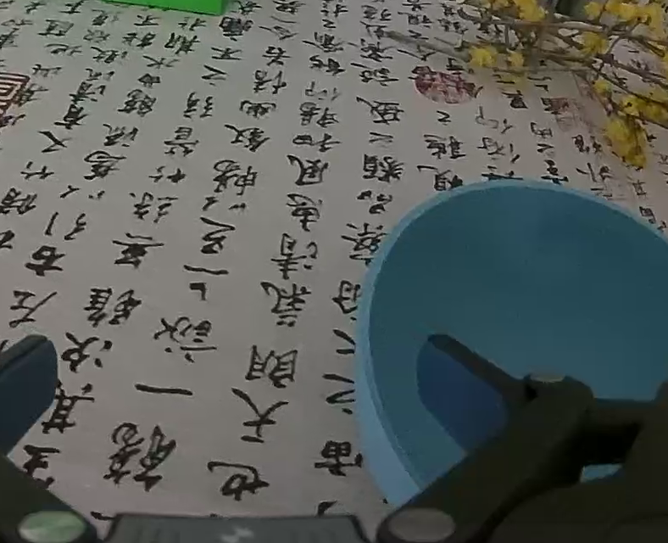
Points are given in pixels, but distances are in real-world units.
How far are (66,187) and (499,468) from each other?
0.921 ft

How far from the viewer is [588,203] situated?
243 millimetres

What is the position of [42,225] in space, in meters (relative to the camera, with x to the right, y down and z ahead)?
(-0.139, -0.020, 0.282)

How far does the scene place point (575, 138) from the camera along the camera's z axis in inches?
16.13

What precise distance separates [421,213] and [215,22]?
28.7 centimetres

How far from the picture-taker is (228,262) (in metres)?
0.291

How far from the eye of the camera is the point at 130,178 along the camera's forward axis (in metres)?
0.313

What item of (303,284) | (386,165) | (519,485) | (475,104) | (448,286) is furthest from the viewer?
(475,104)

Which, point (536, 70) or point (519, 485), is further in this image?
point (536, 70)

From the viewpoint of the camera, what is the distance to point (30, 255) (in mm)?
269

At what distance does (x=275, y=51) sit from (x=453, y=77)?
0.421 ft

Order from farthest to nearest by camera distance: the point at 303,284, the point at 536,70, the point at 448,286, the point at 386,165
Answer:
the point at 536,70 > the point at 386,165 > the point at 303,284 > the point at 448,286

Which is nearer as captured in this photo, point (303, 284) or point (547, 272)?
point (547, 272)

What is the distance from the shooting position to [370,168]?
35.0 centimetres

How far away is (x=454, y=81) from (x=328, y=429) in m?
0.280

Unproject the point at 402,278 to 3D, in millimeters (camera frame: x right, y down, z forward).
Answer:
(23, 3, 218)

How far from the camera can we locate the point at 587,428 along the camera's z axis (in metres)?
0.089

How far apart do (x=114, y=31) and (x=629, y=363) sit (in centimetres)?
38.0

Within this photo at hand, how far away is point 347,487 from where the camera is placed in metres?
0.232

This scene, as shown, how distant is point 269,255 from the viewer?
297mm

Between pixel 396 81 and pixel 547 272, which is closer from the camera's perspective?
pixel 547 272

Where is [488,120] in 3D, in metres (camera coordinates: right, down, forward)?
(0.104, -0.097, 0.405)

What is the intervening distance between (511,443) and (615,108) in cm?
39.4
